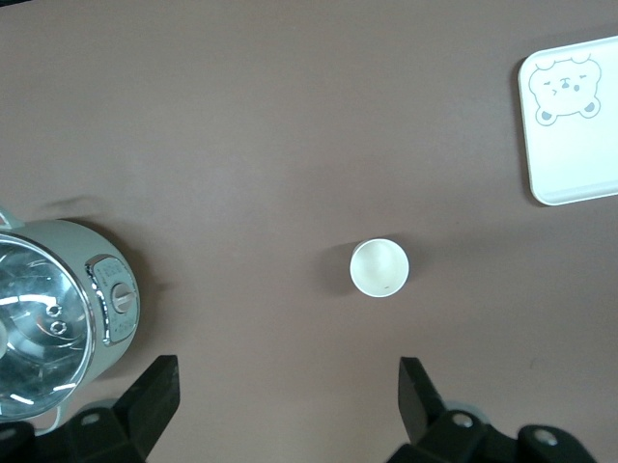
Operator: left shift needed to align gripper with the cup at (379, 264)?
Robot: No.
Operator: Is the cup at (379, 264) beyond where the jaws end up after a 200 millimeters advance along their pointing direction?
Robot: Yes.
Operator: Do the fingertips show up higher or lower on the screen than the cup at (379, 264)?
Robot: Lower.
